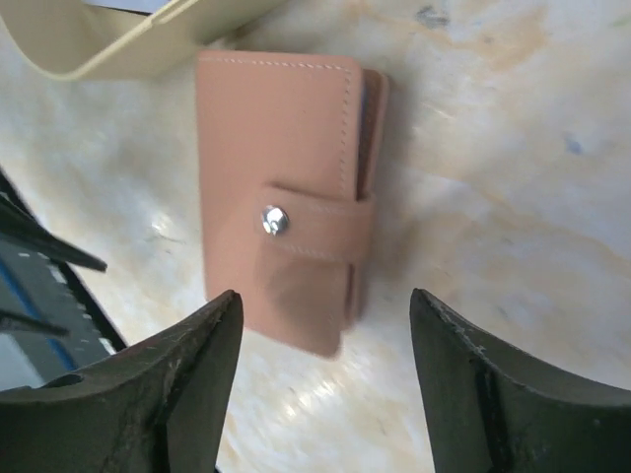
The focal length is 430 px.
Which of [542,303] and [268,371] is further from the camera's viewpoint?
[268,371]

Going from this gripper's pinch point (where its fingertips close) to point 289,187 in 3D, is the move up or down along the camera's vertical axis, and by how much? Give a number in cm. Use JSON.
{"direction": "up", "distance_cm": 3.8}

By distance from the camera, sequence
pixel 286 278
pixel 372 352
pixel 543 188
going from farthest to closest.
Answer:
pixel 372 352, pixel 286 278, pixel 543 188

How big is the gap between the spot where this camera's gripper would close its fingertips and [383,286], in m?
0.031

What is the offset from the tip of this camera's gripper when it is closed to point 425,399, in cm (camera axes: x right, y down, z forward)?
(2.9, 2.7, -2.4)

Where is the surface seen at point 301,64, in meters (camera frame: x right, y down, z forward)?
(-0.004, -0.052, 0.130)

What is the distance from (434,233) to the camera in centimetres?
15.1

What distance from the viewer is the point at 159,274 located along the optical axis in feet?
0.807

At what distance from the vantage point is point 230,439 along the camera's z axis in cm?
25.9

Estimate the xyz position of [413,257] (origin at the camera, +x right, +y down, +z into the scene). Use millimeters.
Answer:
(37, 8, 158)

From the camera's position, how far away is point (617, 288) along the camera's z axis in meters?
0.125

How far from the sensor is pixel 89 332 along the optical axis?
0.307 metres

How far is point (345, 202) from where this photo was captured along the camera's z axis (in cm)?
13.7

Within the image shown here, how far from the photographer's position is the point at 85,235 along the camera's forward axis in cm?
27.4

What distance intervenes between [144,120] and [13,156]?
14.1 cm

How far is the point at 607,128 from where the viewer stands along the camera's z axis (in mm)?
115

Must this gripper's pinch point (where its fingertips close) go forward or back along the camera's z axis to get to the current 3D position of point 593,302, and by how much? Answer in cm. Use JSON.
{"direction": "back", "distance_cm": 1.9}

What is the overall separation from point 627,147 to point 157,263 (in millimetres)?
222

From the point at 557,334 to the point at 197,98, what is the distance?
0.498 ft

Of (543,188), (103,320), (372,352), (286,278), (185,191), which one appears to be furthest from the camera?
(103,320)

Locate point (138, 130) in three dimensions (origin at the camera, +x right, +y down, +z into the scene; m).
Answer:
(-0.089, -0.053, 0.218)

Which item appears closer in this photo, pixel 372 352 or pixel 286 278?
pixel 286 278

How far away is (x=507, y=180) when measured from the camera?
133 millimetres

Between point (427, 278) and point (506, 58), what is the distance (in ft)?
0.257

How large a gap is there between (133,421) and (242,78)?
111mm

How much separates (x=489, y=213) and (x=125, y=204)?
193 millimetres

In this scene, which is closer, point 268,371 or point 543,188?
point 543,188
